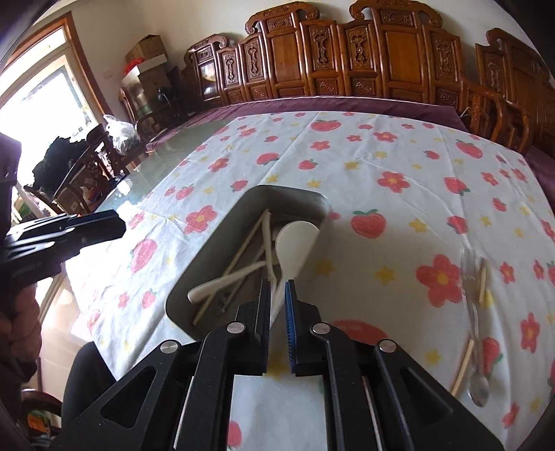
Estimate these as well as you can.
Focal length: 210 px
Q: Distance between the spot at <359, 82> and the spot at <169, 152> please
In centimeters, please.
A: 103.1 centimeters
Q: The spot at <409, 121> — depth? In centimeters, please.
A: 43.3 centimeters
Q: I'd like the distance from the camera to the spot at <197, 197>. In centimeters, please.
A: 41.6 centimeters
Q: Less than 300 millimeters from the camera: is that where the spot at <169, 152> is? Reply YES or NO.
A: NO
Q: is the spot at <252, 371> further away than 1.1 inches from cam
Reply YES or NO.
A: YES
